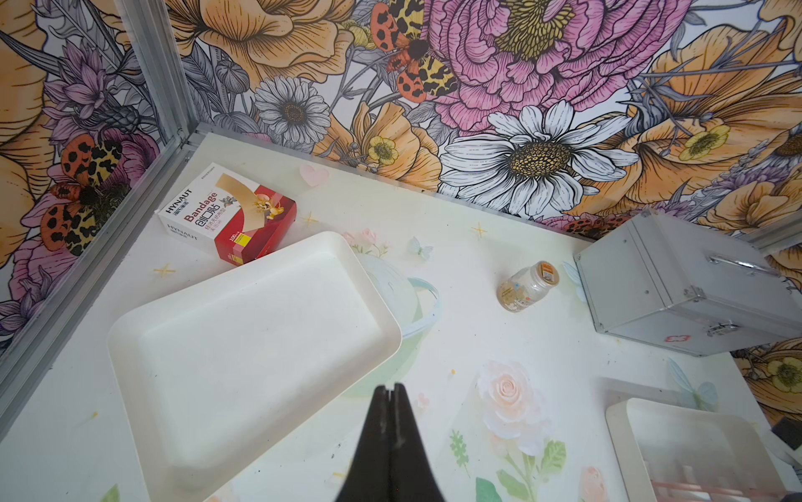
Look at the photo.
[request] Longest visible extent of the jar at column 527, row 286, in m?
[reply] Probably 0.101 m.
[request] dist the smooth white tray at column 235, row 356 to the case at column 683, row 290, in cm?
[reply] That's roughly 61.3 cm.
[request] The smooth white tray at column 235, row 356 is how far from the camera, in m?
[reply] Around 0.330 m.
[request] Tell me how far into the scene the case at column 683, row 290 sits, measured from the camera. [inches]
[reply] Around 16.0 in.
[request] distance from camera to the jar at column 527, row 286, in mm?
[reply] About 437 mm.
